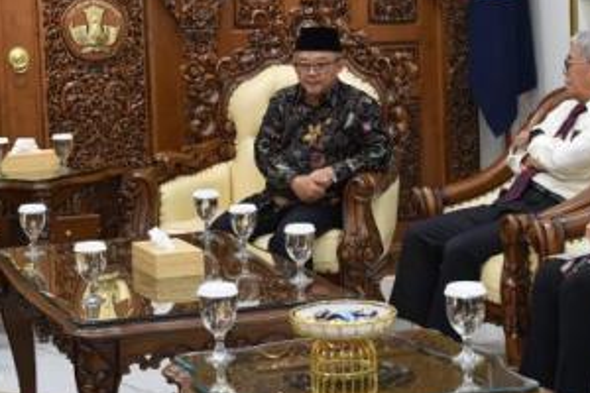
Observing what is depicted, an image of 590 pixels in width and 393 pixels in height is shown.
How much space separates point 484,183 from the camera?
5.31 m

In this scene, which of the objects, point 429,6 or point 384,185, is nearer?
point 384,185

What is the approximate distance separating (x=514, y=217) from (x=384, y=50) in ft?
7.15

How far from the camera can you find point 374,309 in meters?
3.22

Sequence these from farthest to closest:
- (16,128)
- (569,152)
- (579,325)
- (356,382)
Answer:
(16,128) → (569,152) → (579,325) → (356,382)

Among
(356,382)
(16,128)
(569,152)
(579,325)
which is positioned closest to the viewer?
(356,382)

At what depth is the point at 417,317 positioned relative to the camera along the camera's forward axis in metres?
5.14

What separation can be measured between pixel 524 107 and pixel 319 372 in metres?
3.57

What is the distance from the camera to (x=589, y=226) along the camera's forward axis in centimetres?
449

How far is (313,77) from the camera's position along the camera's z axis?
17.2ft

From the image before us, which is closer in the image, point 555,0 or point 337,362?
point 337,362

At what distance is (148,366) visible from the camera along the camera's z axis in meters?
3.88

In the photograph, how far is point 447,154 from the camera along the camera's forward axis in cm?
667

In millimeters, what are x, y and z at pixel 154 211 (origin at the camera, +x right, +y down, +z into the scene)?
(-488, 51, 5429)

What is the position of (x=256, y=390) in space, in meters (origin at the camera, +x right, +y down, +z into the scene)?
(-0.08, 0.39, 3.16)

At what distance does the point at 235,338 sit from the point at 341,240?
129cm

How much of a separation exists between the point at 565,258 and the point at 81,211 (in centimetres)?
247

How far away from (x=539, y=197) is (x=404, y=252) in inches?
19.1

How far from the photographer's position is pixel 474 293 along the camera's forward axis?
3.17 meters

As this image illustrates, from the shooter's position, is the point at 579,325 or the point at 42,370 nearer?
the point at 579,325

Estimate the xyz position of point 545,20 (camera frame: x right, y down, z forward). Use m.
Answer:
(1.02, -0.71, 6.27)

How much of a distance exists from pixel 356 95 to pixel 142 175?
787mm

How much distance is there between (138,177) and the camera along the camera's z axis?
17.6 ft
